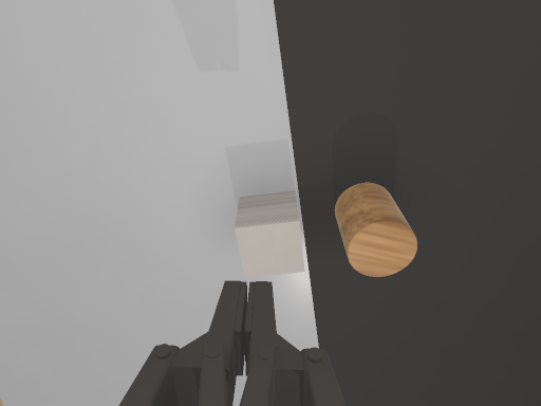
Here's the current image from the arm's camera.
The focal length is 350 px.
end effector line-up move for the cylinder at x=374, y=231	0.060 meters to the right, then 0.009 meters up
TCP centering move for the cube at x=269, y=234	0.008 meters to the right, then 0.001 meters up
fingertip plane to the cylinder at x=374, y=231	0.043 meters
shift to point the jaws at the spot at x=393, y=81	0.072 meters to the right, then 0.075 meters up
